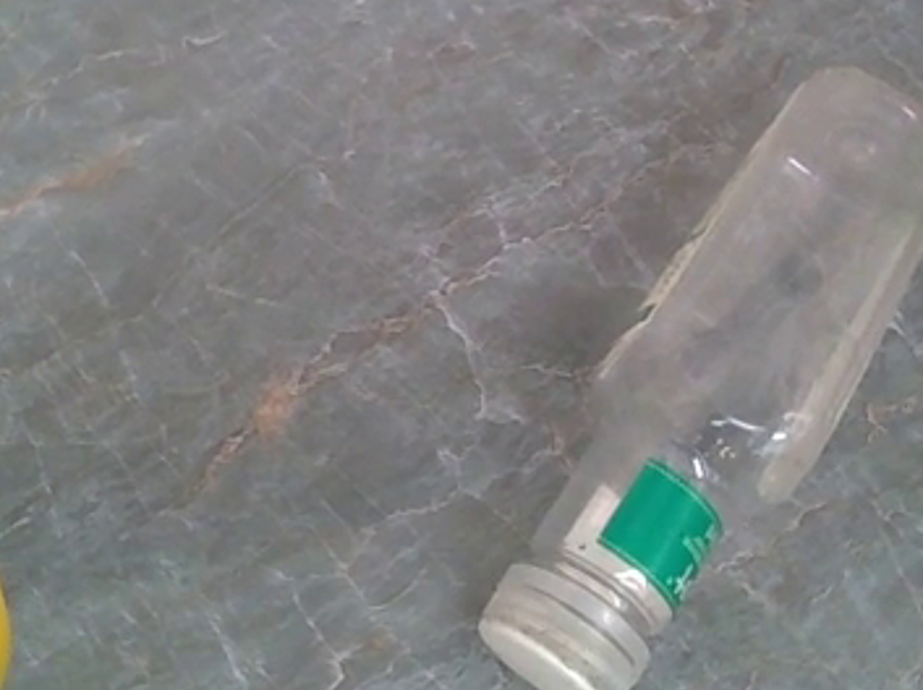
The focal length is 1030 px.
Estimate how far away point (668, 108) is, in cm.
39.3
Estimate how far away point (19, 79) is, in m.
0.342
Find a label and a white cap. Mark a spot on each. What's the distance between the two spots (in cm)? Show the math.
Label: pixel (665, 526), depth ~ 25.5 cm
White cap: pixel (545, 625), depth ~ 24.3 cm
Gap in the image plane ~ 3.6 cm
Depth gap = 25.5 - 24.3 = 1.2 cm
Straight-line distance = sqrt(gap in the image plane**2 + depth gap**2) = sqrt(3.6**2 + 1.2**2) = 3.8 cm
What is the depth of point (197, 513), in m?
0.280
